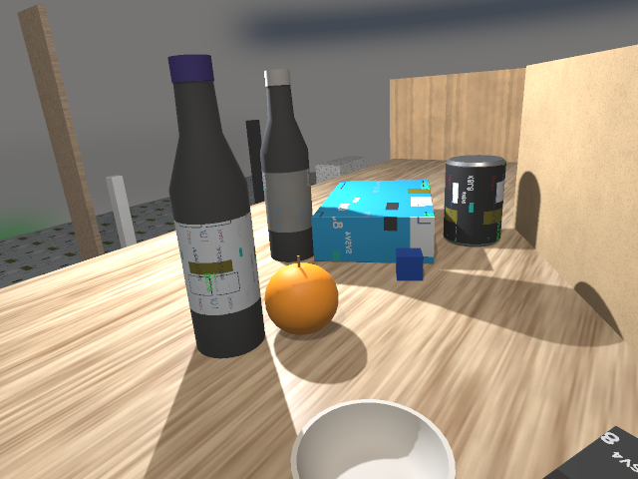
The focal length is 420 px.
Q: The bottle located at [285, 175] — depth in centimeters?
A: 50.4 cm
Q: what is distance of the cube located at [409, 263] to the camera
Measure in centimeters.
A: 45.8 cm
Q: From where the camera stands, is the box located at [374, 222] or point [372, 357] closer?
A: point [372, 357]
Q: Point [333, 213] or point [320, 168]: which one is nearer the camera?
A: point [333, 213]
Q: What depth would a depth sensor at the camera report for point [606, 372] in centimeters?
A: 29.9 cm
